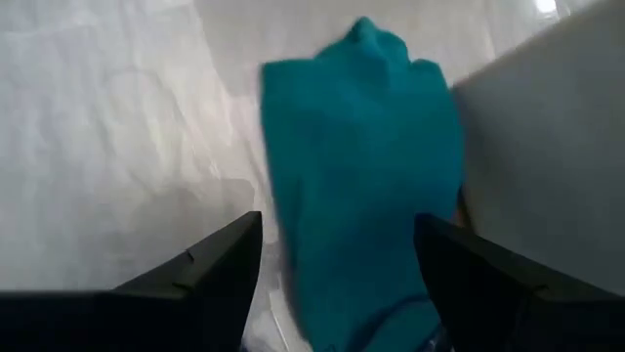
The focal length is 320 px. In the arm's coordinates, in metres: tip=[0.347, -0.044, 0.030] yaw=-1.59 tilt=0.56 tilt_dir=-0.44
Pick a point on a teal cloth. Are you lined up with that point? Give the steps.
Teal cloth: at (361, 125)
Spot straight below the gripper: (323, 228)
Gap right in the image: about 0.015 m
Gap up in the image: about 0.044 m
Image right, in the arm's axes = (cos(yaw), sin(yaw)) = (cos(-1.59), sin(-1.59)) = (-0.019, -1.000)
Image up, in the arm's axes = (-sin(yaw), cos(yaw)) = (1.000, -0.019)
Move = gap right * image right + gap up * image up = 0.015 * (-0.019, -1.000) + 0.044 * (1.000, -0.019) = (0.044, -0.016) m
New position = tip + move = (0.347, -0.044) + (0.044, -0.016) = (0.391, -0.060) m
Length of the move = sqrt(0.044^2 + (-0.016)^2) = 0.047 m
Lined up (within 0.02 m)? 0.047 >= 0.02, so no
